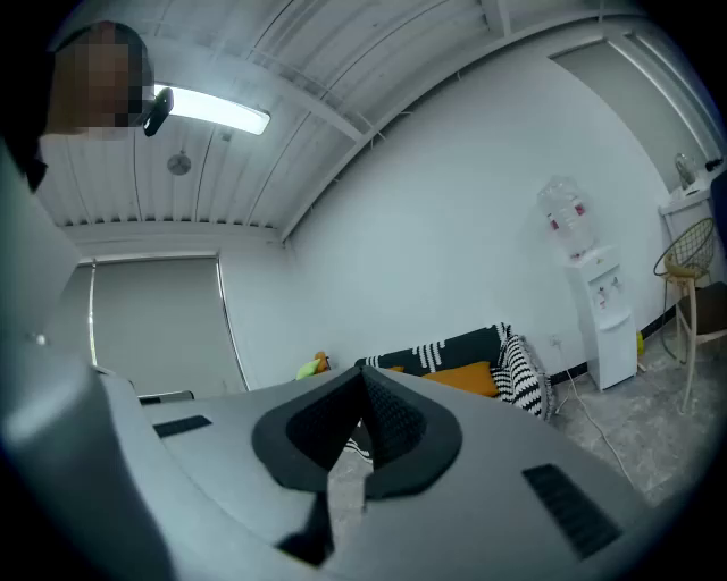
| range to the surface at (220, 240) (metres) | 1.8 |
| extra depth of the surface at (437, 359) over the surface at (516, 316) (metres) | 0.3 |
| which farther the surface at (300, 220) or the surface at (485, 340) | surface at (300, 220) |
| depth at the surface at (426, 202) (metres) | 1.3 |
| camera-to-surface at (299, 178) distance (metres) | 1.8 |
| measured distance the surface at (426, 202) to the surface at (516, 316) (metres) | 1.1 |
